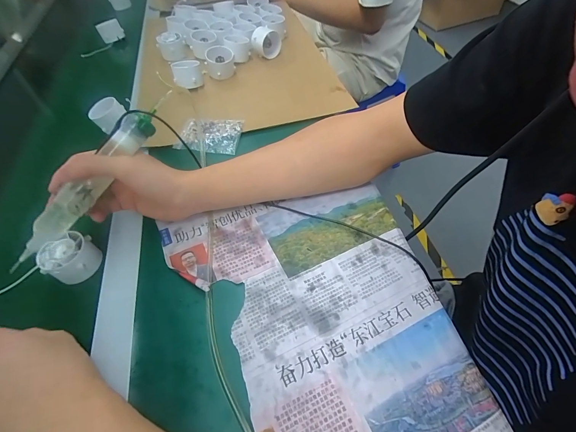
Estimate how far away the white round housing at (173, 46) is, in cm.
63.5
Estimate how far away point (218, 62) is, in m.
0.553
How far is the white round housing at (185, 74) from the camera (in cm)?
54.6
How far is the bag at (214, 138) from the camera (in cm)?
47.4
